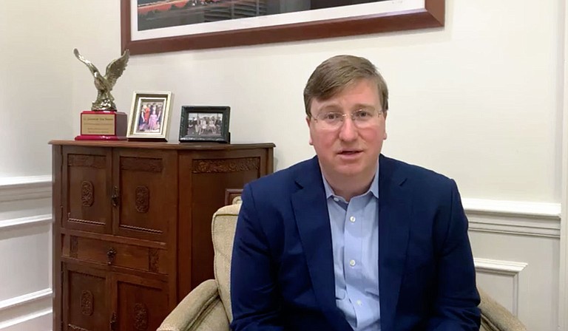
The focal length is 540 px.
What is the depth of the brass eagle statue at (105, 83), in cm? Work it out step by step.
Edges: (74, 48), (116, 110)
Actual size ≈ 34.6 cm
Size in pixels = √((116 − 74)² + (110 − 48)²) = 75 px
Depth = focal length × actual size ÷ size in pixels = 540 × 34.6 ÷ 75 = 249.1 cm
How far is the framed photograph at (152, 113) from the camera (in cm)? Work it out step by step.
Edges: (149, 91), (149, 140)
Actual size ≈ 20.8 cm
Size in pixels = 140 − 91 = 49 px
Depth = focal length × actual size ÷ size in pixels = 540 × 20.8 ÷ 49 = 229.2 cm
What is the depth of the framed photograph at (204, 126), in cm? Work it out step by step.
Edges: (179, 124), (229, 124)
Actual size ≈ 20.6 cm
Size in pixels = 229 − 179 = 50 px
Depth = focal length × actual size ÷ size in pixels = 540 × 20.6 ÷ 50 = 222.5 cm
